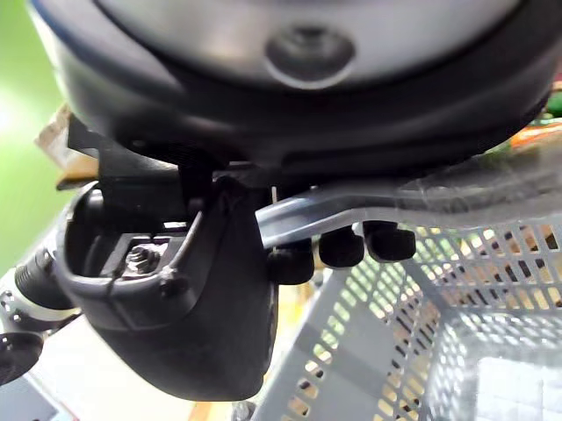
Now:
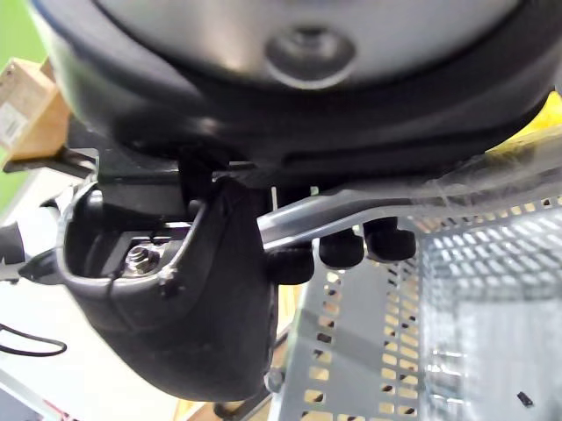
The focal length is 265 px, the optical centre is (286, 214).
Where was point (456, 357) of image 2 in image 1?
out of view
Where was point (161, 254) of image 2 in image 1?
on the gripper
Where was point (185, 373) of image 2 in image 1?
on the gripper
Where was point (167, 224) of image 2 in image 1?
moved
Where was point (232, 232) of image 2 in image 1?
on the gripper
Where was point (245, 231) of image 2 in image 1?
on the gripper
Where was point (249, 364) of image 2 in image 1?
on the gripper
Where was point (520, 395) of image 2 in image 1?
out of view
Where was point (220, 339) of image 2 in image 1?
on the gripper
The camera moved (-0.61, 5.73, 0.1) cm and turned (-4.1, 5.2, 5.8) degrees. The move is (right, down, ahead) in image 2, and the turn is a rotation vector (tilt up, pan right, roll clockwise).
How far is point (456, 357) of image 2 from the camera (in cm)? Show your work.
Same point in image 1: out of view, so can't triangulate
Estimated depth ≈ 24.6 cm
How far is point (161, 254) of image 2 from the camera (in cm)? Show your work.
Same point in image 1: it moves with the camera, so can't triangulate
Estimated depth ≈ 5.7 cm
